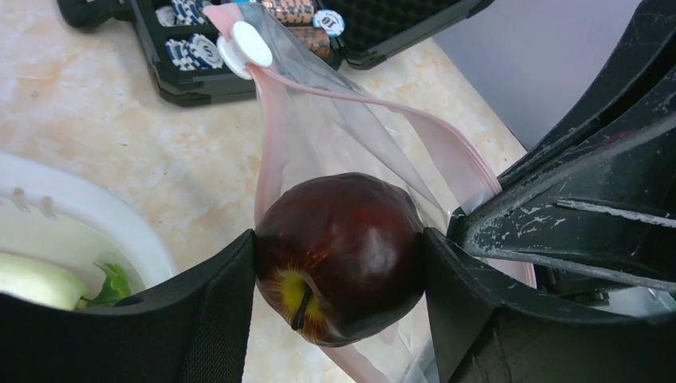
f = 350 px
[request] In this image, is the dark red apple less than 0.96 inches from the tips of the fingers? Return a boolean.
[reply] False
